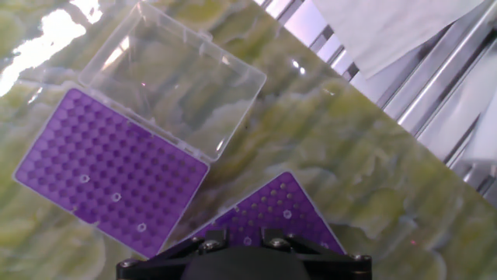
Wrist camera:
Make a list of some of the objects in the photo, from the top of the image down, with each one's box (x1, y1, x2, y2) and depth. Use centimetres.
- white paper sheet: [312, 0, 483, 78]; 32.0 cm
- metal rack: [255, 0, 497, 207]; 32.2 cm
- purple pipette tip box: [13, 89, 209, 257]; 26.0 cm
- purple pipette tip box: [189, 172, 346, 254]; 26.5 cm

